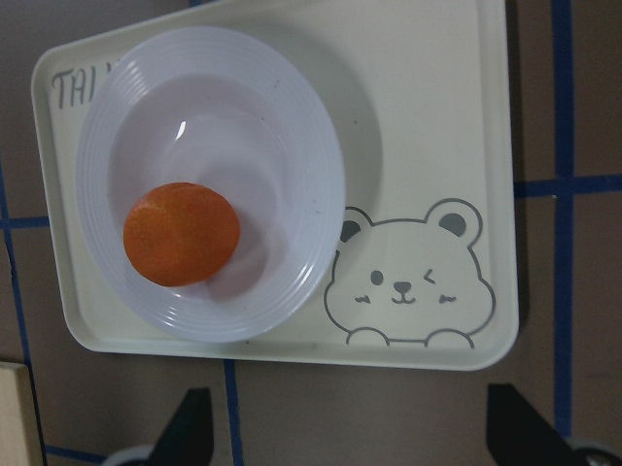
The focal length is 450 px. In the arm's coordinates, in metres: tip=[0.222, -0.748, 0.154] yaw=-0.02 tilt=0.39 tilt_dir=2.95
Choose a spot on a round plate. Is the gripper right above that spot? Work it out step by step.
Round plate: pixel (201, 106)
Where the gripper would land: (419, 306)
Gap right in the picture ≈ -0.157 m
Gap up in the picture ≈ 0.147 m
Picture right, in the arm's axes = (cos(yaw), sin(yaw)) = (cos(-0.02), sin(-0.02)) = (1.000, -0.020)
Picture up, in the arm's axes = (-sin(yaw), cos(yaw)) = (0.020, 1.000)
Move = gap right × picture right + gap up × picture up = -0.157 × (1.000, -0.020) + 0.147 × (0.020, 1.000) = (-0.154, 0.150) m
Goal = tip + move = (0.222, -0.748) + (-0.154, 0.150) = (0.068, -0.598) m
Distance to move = √((-0.154)² + 0.150²) = 0.215 m
Lined up (within 0.02 m)? 0.215 ≥ 0.02, so no
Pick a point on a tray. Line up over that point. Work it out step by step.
Tray: pixel (406, 73)
Where the gripper would land: (419, 306)
Gap right in the picture ≈ -0.004 m
Gap up in the picture ≈ 0.154 m
Picture right, in the arm's axes = (cos(yaw), sin(yaw)) = (cos(-0.02), sin(-0.02)) = (1.000, -0.020)
Picture up, in the arm's axes = (-sin(yaw), cos(yaw)) = (0.020, 1.000)
Move = gap right × picture right + gap up × picture up = -0.004 × (1.000, -0.020) + 0.154 × (0.020, 1.000) = (-0.001, 0.154) m
Goal = tip + move = (0.222, -0.748) + (-0.001, 0.154) = (0.221, -0.594) m
Distance to move = √((-0.001)² + 0.154²) = 0.154 m
Lined up to begin with (within 0.02 m)? 0.154 ≥ 0.02, so no
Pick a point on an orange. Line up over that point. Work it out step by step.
Orange: pixel (182, 227)
Where the gripper would land: (419, 306)
Gap right in the picture ≈ -0.138 m
Gap up in the picture ≈ 0.057 m
Picture right, in the arm's axes = (cos(yaw), sin(yaw)) = (cos(-0.02), sin(-0.02)) = (1.000, -0.020)
Picture up, in the arm's axes = (-sin(yaw), cos(yaw)) = (0.020, 1.000)
Move = gap right × picture right + gap up × picture up = -0.138 × (1.000, -0.020) + 0.057 × (0.020, 1.000) = (-0.137, 0.060) m
Goal = tip + move = (0.222, -0.748) + (-0.137, 0.060) = (0.085, -0.688) m
Distance to move = √((-0.137)² + 0.060²) = 0.150 m
Lined up to begin with (within 0.02 m)? 0.150 ≥ 0.02, so no
